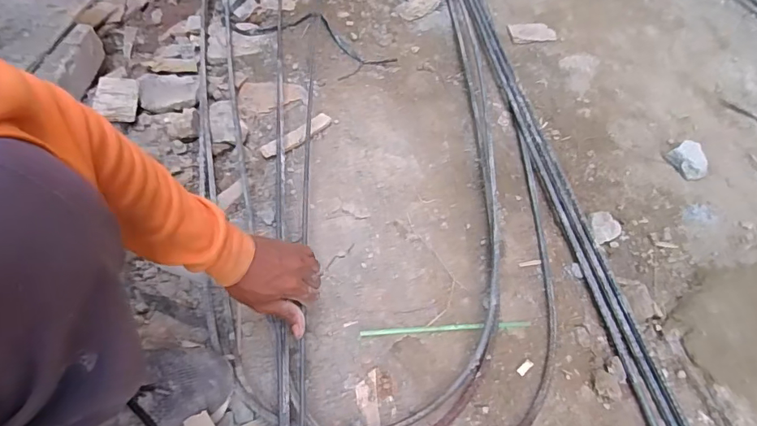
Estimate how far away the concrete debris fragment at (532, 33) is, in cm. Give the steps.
Edges: (509, 34), (556, 32)
Real size: about 11.0 cm
Size in pixels = sqrt((556 - 509)^2 + (34 - 32)^2) = 47 px
Focal length: about 450 px
Depth = focal length * real size / size in pixels = 450 * 11.0 / 47 = 105.3 cm
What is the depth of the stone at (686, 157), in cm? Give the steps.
Edges: (679, 143), (703, 177)
Real size: about 7.4 cm
Size in pixels = sqrt((703 - 679)^2 + (177 - 143)^2) = 42 px
Depth = focal length * real size / size in pixels = 450 * 7.4 / 42 = 79.3 cm
